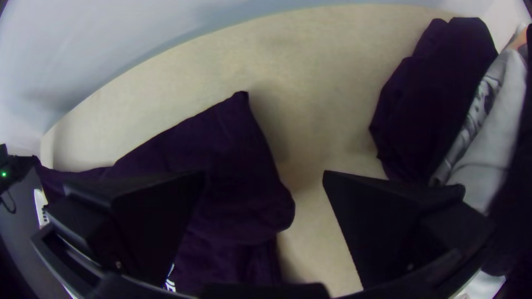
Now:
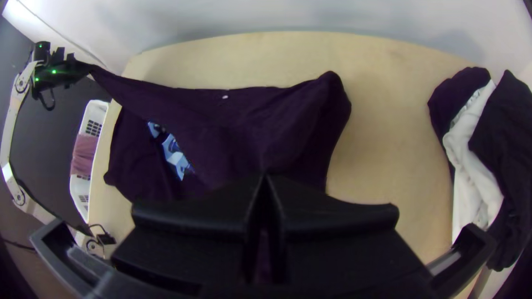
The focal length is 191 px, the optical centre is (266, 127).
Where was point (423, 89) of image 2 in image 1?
[355, 97]
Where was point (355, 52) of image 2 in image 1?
[198, 73]
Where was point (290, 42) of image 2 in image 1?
[120, 92]
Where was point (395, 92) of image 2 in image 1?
[286, 131]
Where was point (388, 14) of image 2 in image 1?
out of view
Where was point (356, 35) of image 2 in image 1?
[201, 37]
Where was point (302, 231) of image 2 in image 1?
on the gripper
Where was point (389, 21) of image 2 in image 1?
out of view
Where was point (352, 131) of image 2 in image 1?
hidden
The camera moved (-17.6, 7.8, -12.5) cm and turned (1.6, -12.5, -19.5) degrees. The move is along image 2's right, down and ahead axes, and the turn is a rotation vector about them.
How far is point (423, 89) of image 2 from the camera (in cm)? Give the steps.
In image 1: (355, 97)
Lens distortion: too large to triangulate
Depth by eye ~ 25.1 cm
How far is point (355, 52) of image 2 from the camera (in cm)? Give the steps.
In image 1: (198, 73)
Lens distortion: too large to triangulate
Depth by eye ~ 31.3 cm
